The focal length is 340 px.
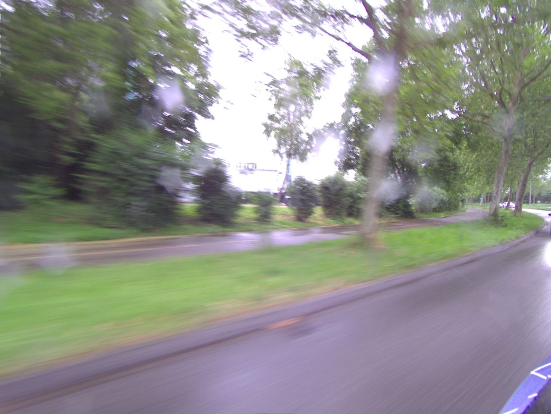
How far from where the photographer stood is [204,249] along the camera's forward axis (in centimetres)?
958

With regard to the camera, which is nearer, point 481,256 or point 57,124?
point 481,256

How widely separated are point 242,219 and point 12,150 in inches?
398

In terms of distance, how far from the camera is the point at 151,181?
11.5m

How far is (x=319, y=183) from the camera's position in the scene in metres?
18.4

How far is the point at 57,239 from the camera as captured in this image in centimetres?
967

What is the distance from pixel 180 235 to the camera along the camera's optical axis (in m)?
12.1

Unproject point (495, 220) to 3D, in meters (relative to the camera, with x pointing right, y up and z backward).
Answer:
(12.74, -0.75, -20.17)

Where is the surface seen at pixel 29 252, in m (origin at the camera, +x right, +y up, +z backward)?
(-5.96, -1.05, -8.15)

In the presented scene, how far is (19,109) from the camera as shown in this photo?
12918mm

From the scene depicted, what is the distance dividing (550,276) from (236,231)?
9.82m

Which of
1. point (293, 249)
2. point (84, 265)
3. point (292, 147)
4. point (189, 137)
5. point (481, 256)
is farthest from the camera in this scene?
point (292, 147)

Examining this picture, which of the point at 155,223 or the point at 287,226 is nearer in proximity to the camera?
the point at 155,223

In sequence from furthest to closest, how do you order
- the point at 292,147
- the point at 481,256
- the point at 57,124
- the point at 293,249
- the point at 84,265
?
the point at 292,147
the point at 57,124
the point at 481,256
the point at 293,249
the point at 84,265

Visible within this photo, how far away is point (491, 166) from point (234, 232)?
2717 cm

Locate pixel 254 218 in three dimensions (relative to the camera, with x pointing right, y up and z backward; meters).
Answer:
(-1.03, -0.56, -16.68)

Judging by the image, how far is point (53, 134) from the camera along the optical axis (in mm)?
14330

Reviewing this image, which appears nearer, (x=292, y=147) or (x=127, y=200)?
(x=127, y=200)

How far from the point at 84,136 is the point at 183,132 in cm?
674

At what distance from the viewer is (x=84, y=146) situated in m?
16.3

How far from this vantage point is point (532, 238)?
1555 cm

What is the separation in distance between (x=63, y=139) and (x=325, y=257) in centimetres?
1219

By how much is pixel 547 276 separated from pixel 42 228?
13196 millimetres
